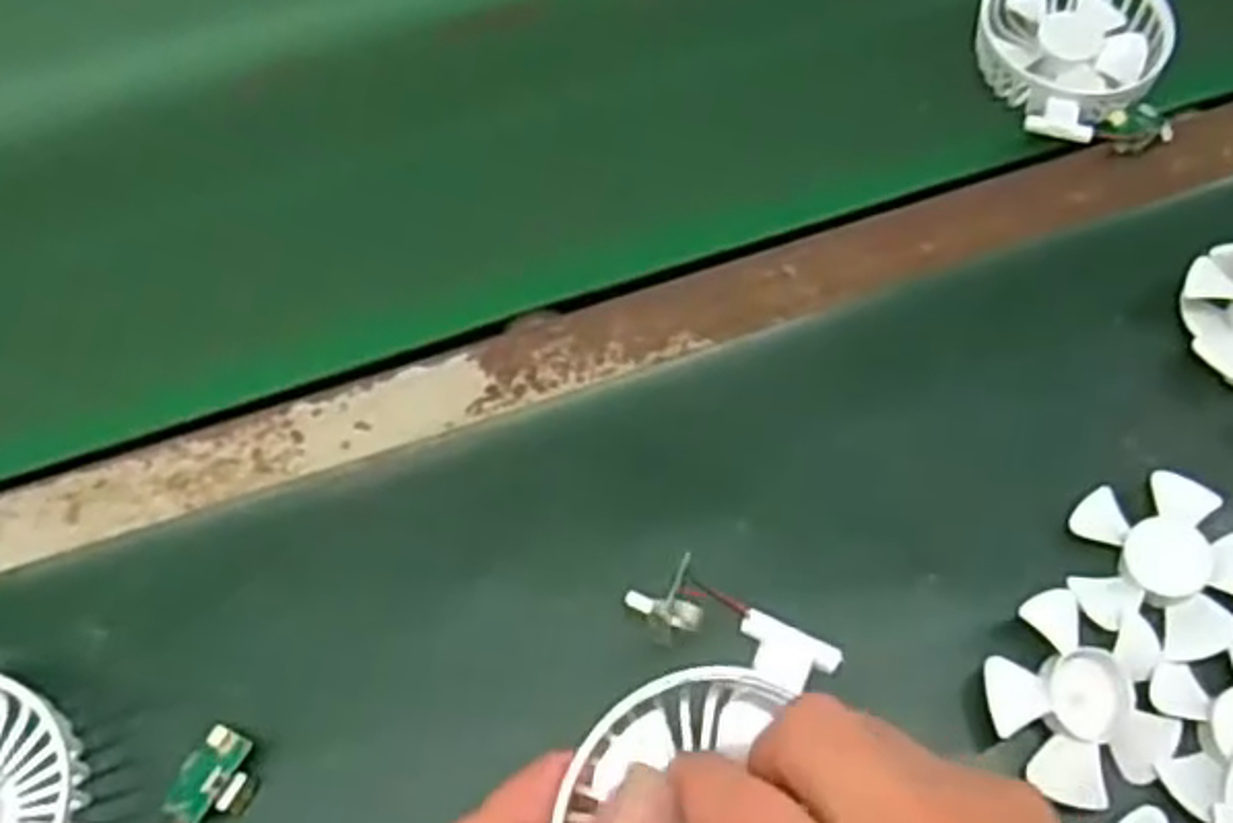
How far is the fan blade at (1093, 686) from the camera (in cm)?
40.5
